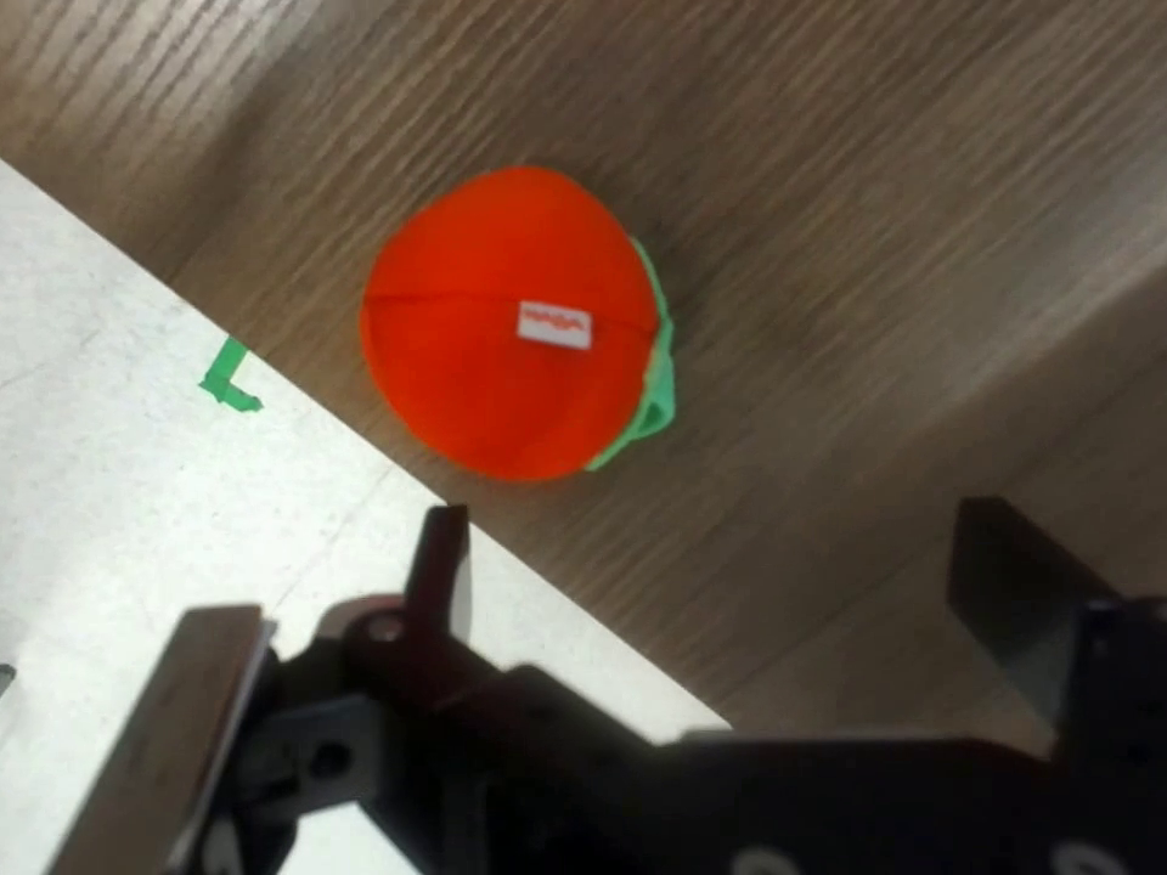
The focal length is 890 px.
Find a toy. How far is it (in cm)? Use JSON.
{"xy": [511, 329], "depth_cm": 13.5}
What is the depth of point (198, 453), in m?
0.993
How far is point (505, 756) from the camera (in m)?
0.087
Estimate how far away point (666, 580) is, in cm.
21.1
